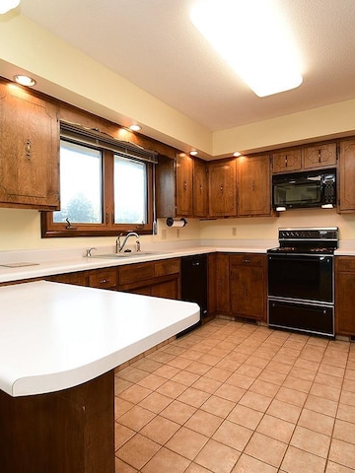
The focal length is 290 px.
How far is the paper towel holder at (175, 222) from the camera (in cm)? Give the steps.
Edges: (165, 222), (187, 223)
True size ≈ 27.8 cm
Apparent size = √((187 - 165)² + (223 - 222)²) = 22 px
Depth = focal length × true size / apparent size = 290 × 27.8 / 22 = 366.5 cm
